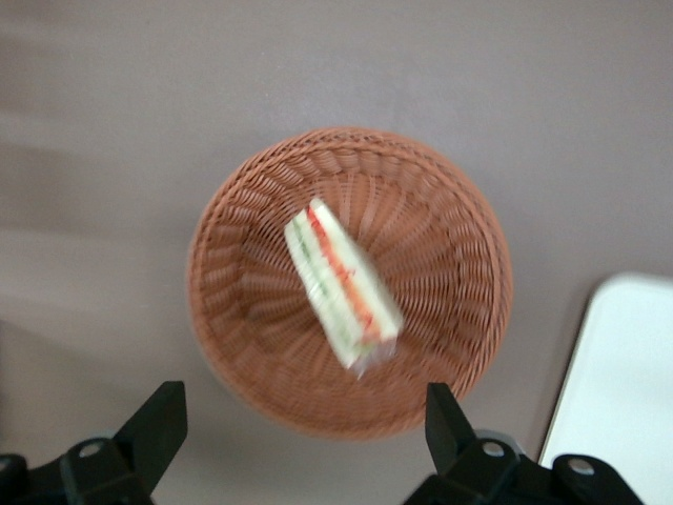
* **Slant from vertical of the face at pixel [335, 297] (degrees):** 49°
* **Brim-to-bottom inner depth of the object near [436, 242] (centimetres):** 4.9 cm
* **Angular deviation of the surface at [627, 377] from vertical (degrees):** 90°
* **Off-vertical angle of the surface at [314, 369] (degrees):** 80°
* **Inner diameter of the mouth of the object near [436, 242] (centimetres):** 27.3 cm
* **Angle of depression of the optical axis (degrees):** 79°
